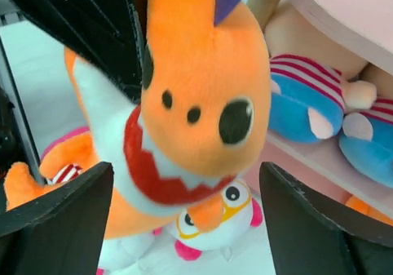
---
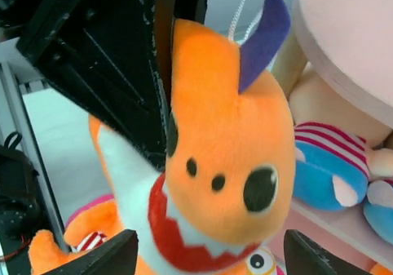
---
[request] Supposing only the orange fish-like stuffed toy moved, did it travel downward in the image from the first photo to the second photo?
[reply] Yes.
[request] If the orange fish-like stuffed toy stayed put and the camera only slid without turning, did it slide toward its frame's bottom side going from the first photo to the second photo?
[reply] No.
